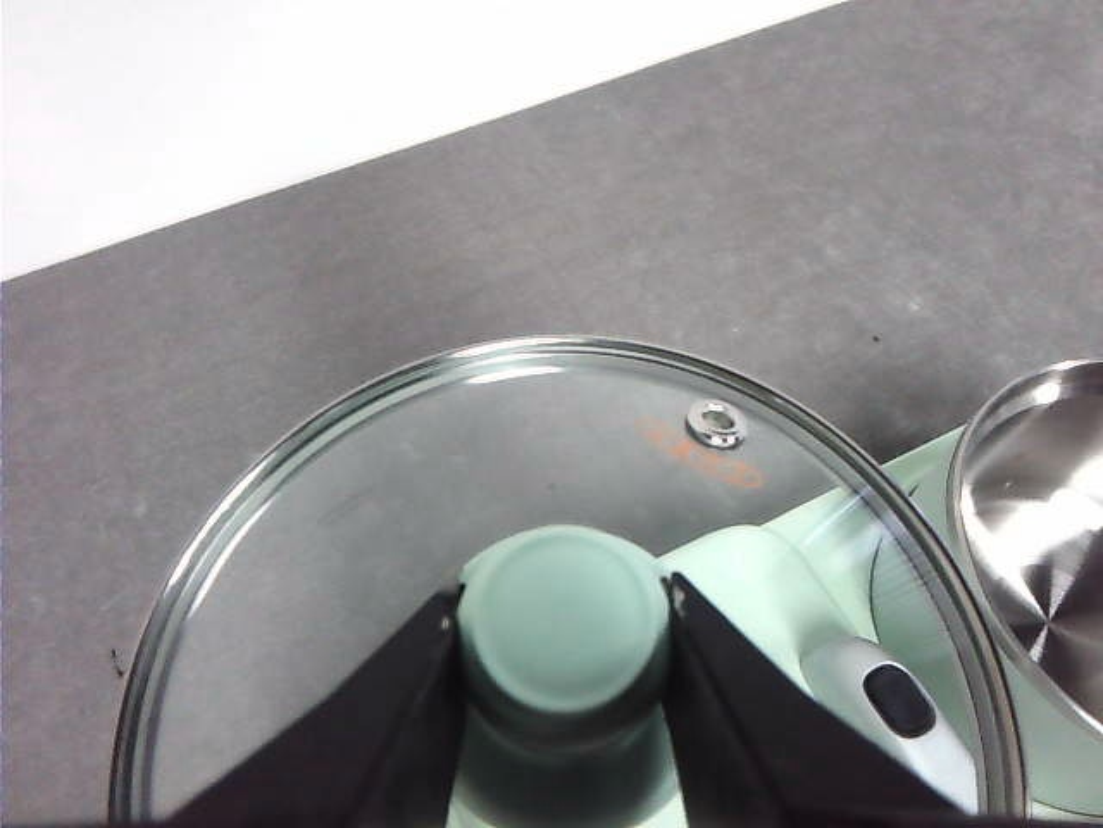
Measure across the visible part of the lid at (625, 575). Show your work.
Real span: about 15.2 cm
Opposite edges: (169, 580), (955, 572)
Span in the image = sqrt((955 - 169)^2 + (580 - 572)^2) = 786 px
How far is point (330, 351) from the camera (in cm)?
47.8
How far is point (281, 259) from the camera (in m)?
0.515
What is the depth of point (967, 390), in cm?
46.5
